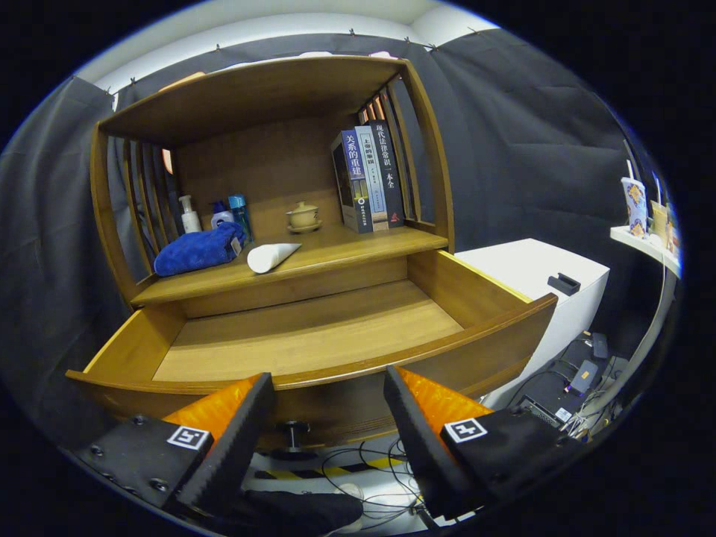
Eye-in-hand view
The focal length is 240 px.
Straight-line distance, the white tube at x=271, y=255 to the bench at x=356, y=250 (millimeters)? Format: JSON
Answer:
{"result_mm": 137}
Under 400 mm from the camera, the small dark knob at x=292, y=430? Format: JSON
Answer:
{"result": true}
What is the depth value of the wooden cabinet at x=274, y=150 (millimeters)? Format: JSON
Answer:
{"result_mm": 592}
Depth of the white pump bottle at x=189, y=216 from the viewer (millimeters)? Format: JSON
Answer:
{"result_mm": 539}
